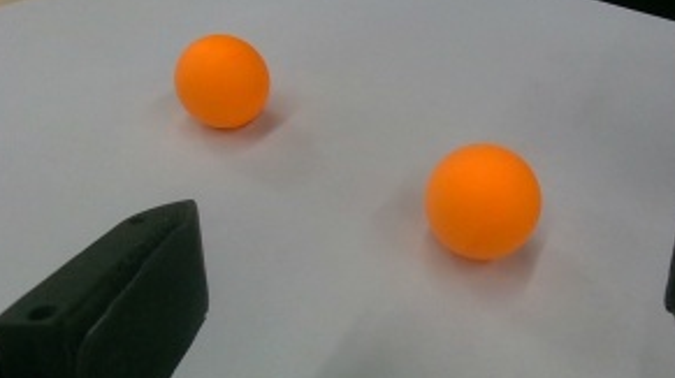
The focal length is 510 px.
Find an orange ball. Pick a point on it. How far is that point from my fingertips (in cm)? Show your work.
Where the fingertips would meet: pixel (428, 221), depth ≈ 11.4 cm
Orange ball: pixel (481, 189), depth ≈ 16.0 cm
Forward = object depth - fingertip depth = 16.0 - 11.4 = 4.6 cm
Right of the fingertips ≈ 2.1 cm
Down from the fingertips ≈ -0.7 cm
Straight-line distance = √(forward² + right² + down²) = √(4.6² + 2.1² + (-0.7)²) = 5.1 cm
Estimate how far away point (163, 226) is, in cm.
7.6
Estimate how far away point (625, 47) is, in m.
0.327
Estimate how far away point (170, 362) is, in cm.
7.4
